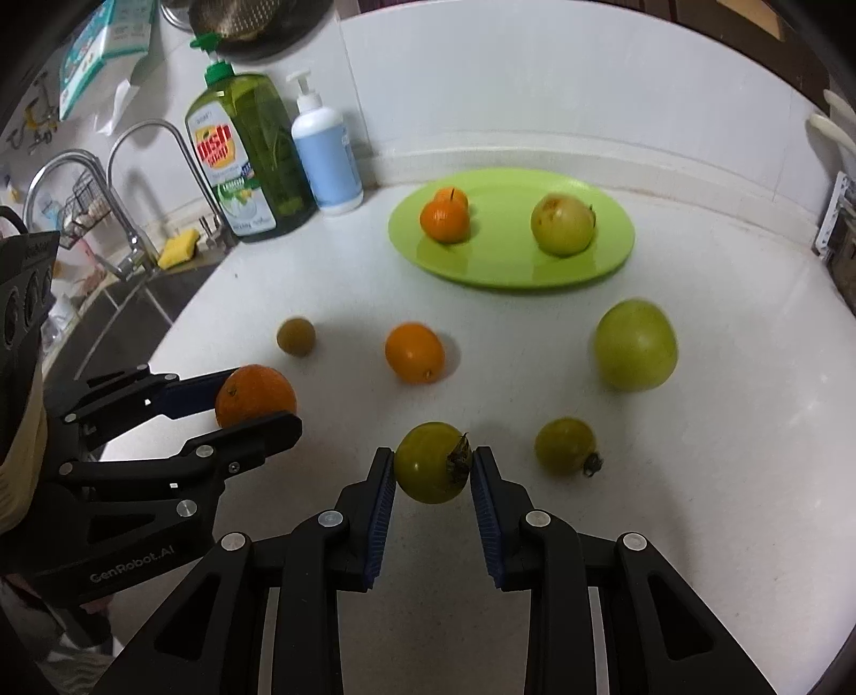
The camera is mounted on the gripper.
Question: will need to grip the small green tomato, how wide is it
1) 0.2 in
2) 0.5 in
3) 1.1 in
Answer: 3)

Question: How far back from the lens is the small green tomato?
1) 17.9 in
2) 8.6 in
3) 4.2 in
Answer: 3)

